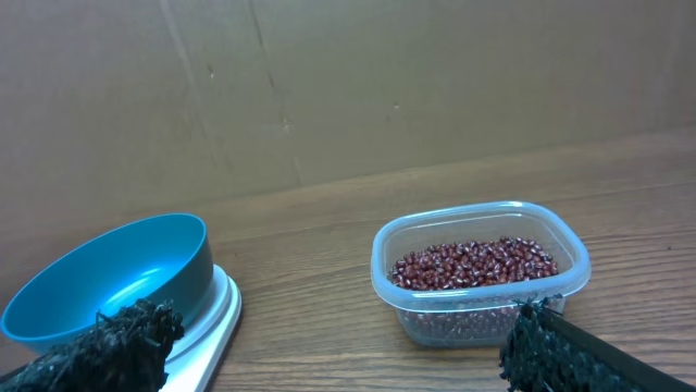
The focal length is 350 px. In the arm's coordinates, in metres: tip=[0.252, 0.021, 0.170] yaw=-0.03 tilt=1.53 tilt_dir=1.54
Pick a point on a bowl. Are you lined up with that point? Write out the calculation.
Bowl: pixel (109, 277)
Going straight down, the gripper lands: below the image
Error right in the image ≈ -0.282 m
Error up in the image ≈ 0.223 m
Image right, in the arm's axes = (cos(yaw), sin(yaw)) = (cos(-0.03), sin(-0.03)) = (1.000, -0.030)
Image up, in the arm's axes = (-sin(yaw), cos(yaw)) = (0.030, 1.000)
Move = error right · image right + error up · image up = -0.282 · (1.000, -0.030) + 0.223 · (0.030, 1.000) = (-0.275, 0.231) m
Target = tip + move = (0.252, 0.021) + (-0.275, 0.231) = (-0.023, 0.252) m
Distance to move = √((-0.275)² + 0.231²) = 0.359 m
Lined up (within 0.02 m)? 0.359 ≥ 0.02, so no
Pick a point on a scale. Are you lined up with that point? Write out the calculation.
Scale: pixel (212, 317)
Going straight down, the gripper lands: below the image
Error right in the image ≈ -0.156 m
Error up in the image ≈ 0.170 m
Image right, in the arm's axes = (cos(yaw), sin(yaw)) = (cos(-0.03), sin(-0.03)) = (1.000, -0.030)
Image up, in the arm's axes = (-sin(yaw), cos(yaw)) = (0.030, 1.000)
Move = error right · image right + error up · image up = -0.156 · (1.000, -0.030) + 0.170 · (0.030, 1.000) = (-0.151, 0.175) m
Target = tip + move = (0.252, 0.021) + (-0.151, 0.175) = (0.101, 0.196) m
Distance to move = √((-0.151)² + 0.175²) = 0.231 m
Lined up (within 0.02 m)? 0.231 ≥ 0.02, so no
